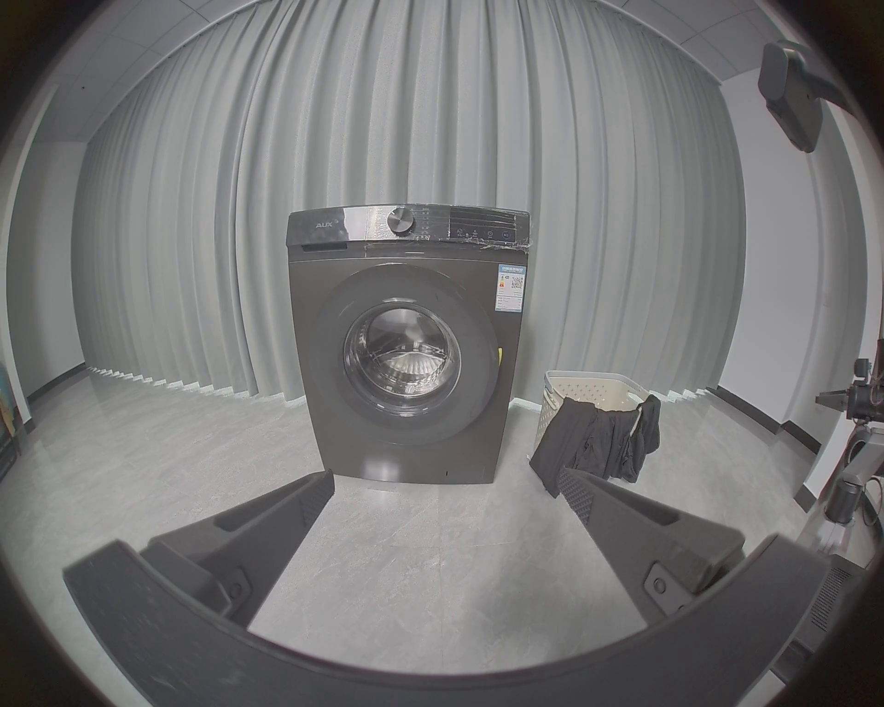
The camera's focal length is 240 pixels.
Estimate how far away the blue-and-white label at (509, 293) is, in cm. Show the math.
Actual size ≈ 11.0 cm
Edges: (508, 311), (512, 265)
Apparent size = √((512 − 508)² + (311 − 265)²) = 46 px
Distance = focal length × actual size / apparent size = 240 × 11.0 / 46 = 57.4 cm
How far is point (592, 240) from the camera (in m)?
1.005
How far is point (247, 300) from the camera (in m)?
1.014
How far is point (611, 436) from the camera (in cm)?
63.2
